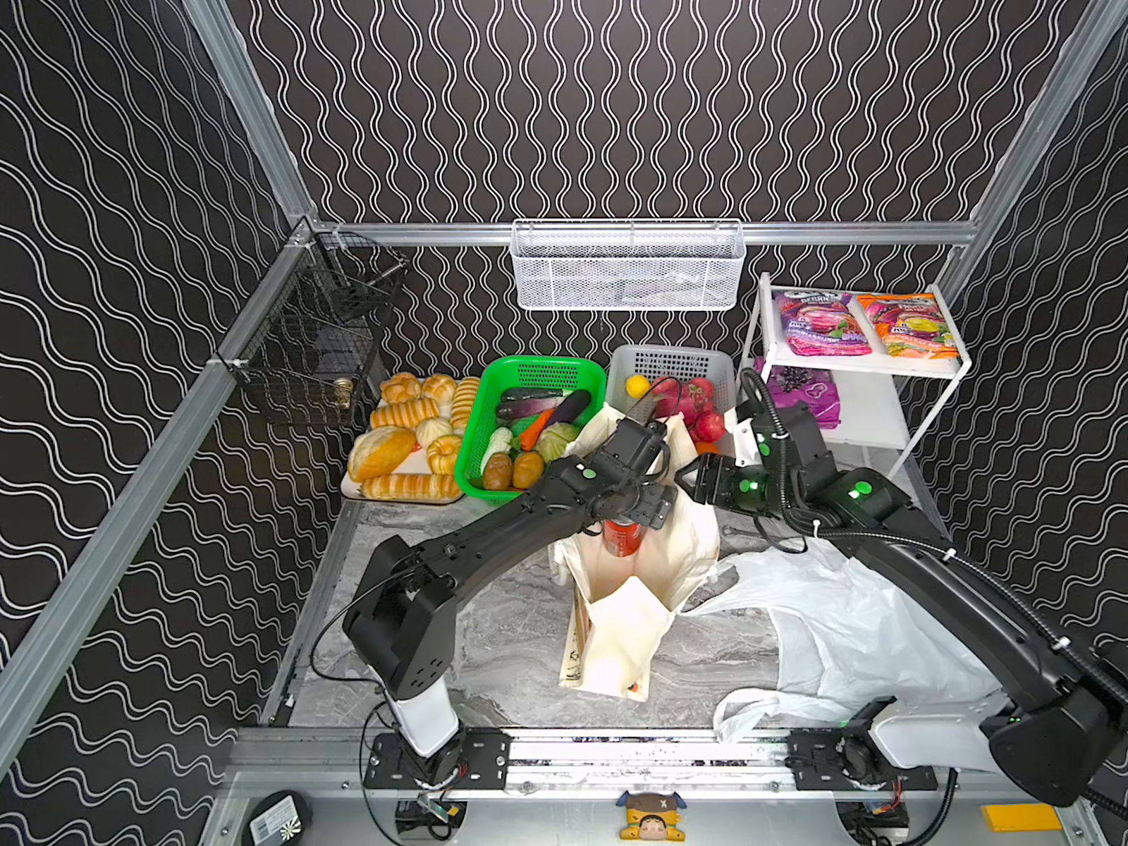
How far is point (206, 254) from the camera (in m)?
0.71
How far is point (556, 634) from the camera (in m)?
0.88
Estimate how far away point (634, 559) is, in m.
0.94
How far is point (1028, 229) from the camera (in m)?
0.84
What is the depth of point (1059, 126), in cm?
79.4
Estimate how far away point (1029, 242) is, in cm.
84.4
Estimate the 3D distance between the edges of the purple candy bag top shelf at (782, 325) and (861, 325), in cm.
12.0
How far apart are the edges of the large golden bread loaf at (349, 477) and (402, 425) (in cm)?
14.6
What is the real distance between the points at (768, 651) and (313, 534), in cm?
83.9
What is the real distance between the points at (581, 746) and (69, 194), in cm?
89.0
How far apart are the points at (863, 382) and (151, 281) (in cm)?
111.2
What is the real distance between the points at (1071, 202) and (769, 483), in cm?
64.7
